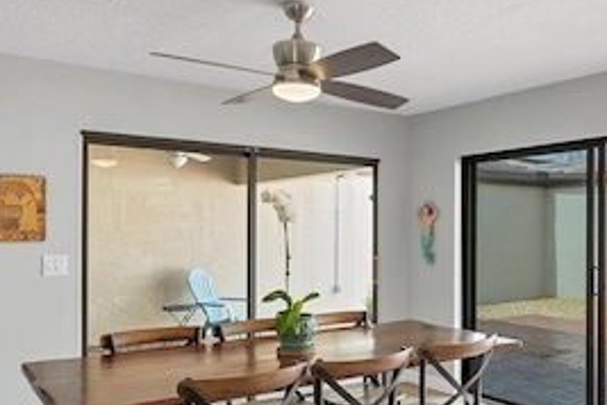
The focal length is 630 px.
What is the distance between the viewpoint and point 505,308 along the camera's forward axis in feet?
16.2

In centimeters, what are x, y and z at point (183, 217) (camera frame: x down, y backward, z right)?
(13, -490, -88)

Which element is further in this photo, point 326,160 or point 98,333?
point 326,160

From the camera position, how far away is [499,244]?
508 cm

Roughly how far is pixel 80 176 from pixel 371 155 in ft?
7.99

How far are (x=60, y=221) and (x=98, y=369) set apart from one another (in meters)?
1.85

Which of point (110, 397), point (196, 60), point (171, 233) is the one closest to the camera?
point (110, 397)

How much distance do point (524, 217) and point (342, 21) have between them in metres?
2.40

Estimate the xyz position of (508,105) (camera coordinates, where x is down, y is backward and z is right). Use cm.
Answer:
(-75, -487, 163)

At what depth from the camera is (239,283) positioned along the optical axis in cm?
505

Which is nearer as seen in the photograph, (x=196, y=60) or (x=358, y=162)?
(x=196, y=60)

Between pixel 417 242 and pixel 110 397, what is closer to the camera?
pixel 110 397

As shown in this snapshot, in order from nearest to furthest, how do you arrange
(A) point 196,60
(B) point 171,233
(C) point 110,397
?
1. (C) point 110,397
2. (A) point 196,60
3. (B) point 171,233

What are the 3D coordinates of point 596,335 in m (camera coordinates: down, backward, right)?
(0.93, -4.10, 2.04)

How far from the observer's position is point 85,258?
443 cm

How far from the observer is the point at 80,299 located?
4.37 m

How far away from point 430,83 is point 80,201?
2547mm

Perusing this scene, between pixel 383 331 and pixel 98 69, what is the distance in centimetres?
259

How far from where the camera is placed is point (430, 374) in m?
5.31

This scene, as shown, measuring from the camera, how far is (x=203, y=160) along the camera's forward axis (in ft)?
16.3

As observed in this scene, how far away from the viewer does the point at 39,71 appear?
433cm

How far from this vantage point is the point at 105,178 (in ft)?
15.2

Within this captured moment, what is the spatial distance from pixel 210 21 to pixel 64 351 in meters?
2.35
